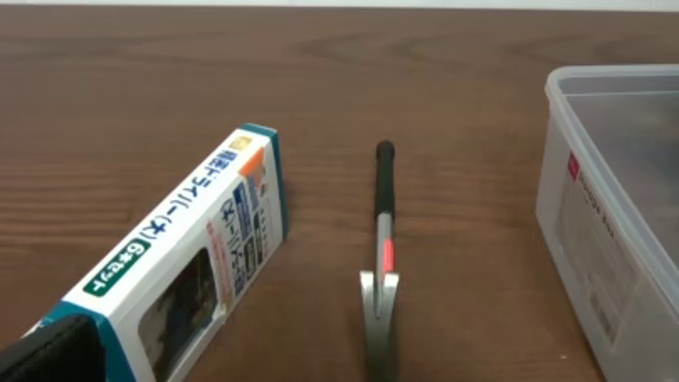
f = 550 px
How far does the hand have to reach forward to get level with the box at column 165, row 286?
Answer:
Looks like 3.9 inches.
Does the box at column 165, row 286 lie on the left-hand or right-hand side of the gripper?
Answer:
For the box at column 165, row 286, it's left.
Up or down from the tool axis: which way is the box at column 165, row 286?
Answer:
The gripper should go down.
